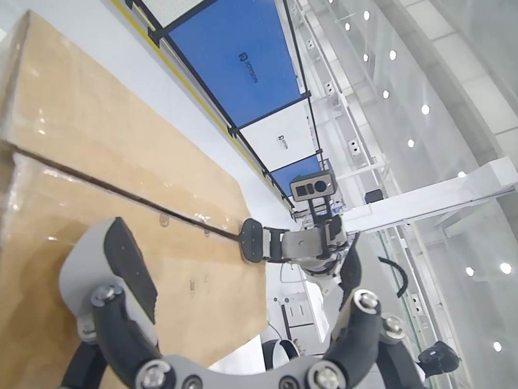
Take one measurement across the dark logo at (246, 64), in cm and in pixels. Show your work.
Actual size ~ 34.6 cm
Opposite edges: (241, 52), (254, 83)
Size in the image = sqrt((254 - 241)**2 + (83 - 52)**2) = 34 px
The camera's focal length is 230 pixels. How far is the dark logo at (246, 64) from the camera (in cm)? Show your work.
Distance from the camera = focal length * actual size / size in the image = 230 * 34.6 / 34 = 234.1 cm
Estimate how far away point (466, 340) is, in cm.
469.8
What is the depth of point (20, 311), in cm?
8.8
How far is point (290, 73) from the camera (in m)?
2.550
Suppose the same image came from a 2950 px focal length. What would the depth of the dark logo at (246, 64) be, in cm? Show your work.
Distance from the camera = focal length * actual size / size in the image = 2950 * 34.6 / 34 = 3002.1 cm
